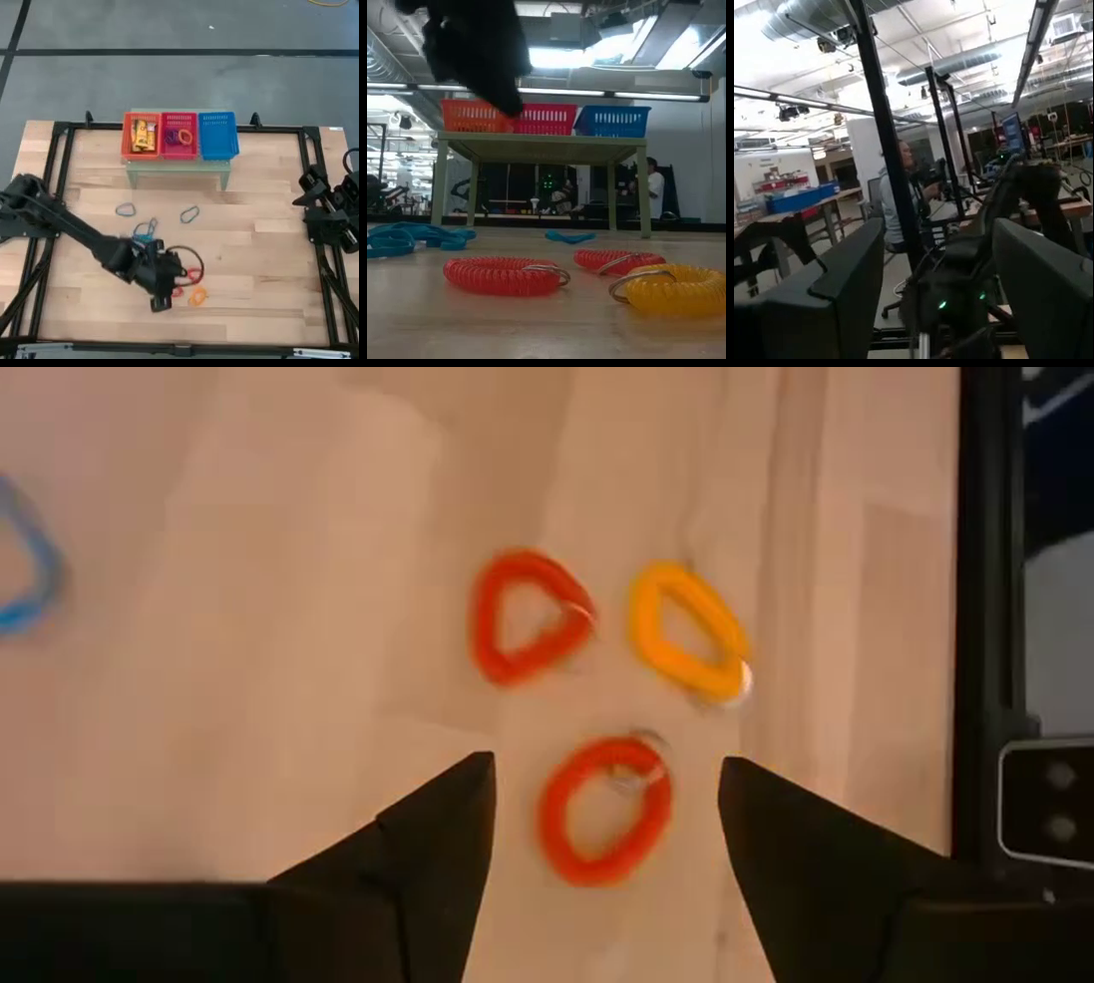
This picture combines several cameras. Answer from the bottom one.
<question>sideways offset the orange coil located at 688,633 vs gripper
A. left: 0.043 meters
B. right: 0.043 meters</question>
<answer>B. right: 0.043 meters</answer>
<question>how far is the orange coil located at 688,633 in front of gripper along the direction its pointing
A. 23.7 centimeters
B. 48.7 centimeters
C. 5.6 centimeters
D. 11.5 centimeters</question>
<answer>D. 11.5 centimeters</answer>
